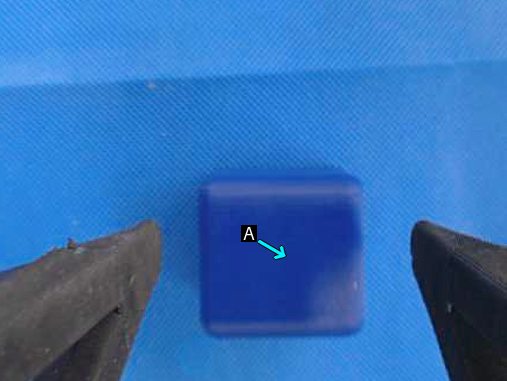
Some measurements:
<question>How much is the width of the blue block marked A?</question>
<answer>40 millimeters or so.</answer>
